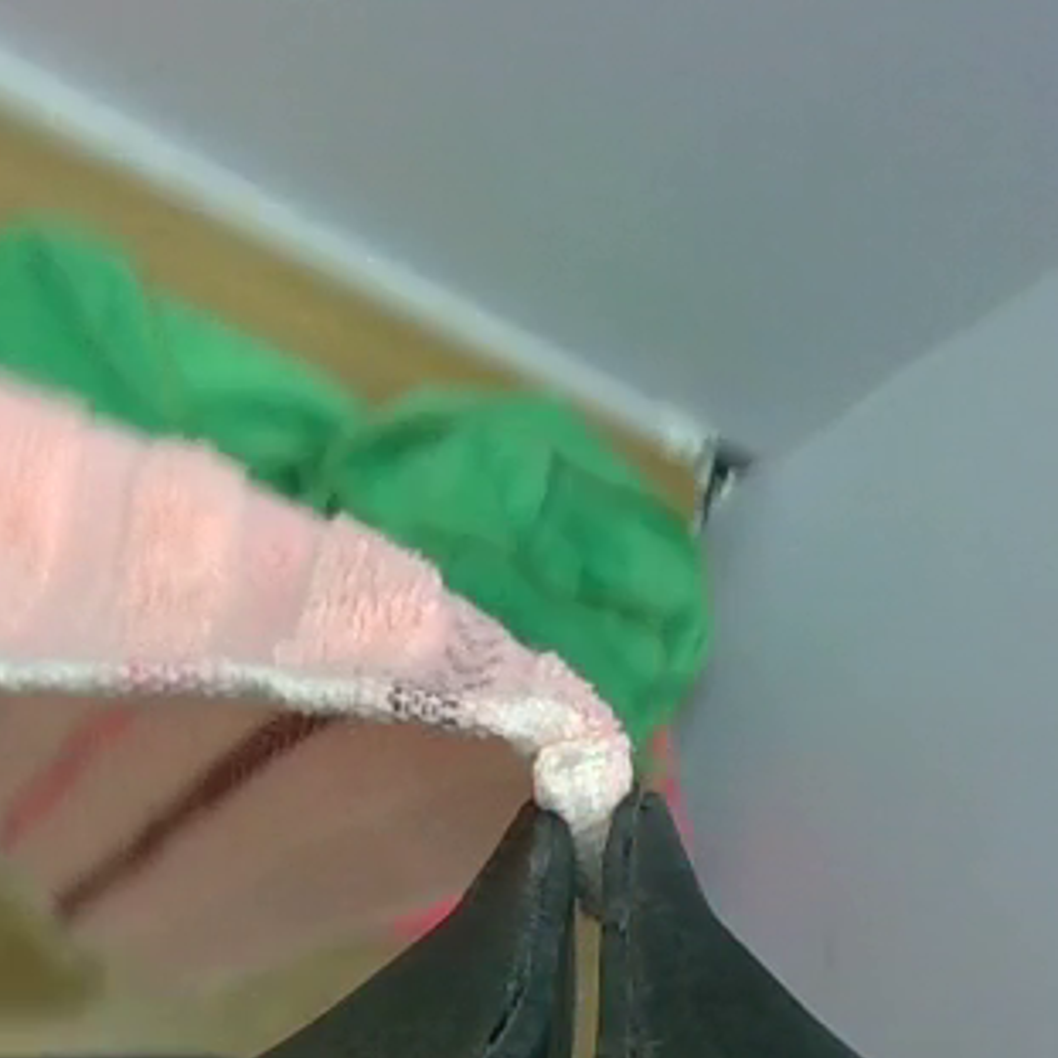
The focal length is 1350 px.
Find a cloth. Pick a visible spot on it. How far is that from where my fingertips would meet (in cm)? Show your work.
Where the fingertips would meet: at (599, 827), depth: about 14.9 cm
Cloth: at (498, 488), depth: about 54.8 cm
Forward = object depth - fingertip depth = 54.8 - 14.9 = 39.9 cm
Right of the fingertips: about -5.5 cm
Down from the fingertips: about -8.6 cm
Total distance = sqrt(forward^2 + right^2 + down^2) = sqrt(39.9^2 + (-5.5)^2 + (-8.6)^2) = 41.2 cm
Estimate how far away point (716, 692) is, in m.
0.625
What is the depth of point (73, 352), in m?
0.479
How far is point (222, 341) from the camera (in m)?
0.531
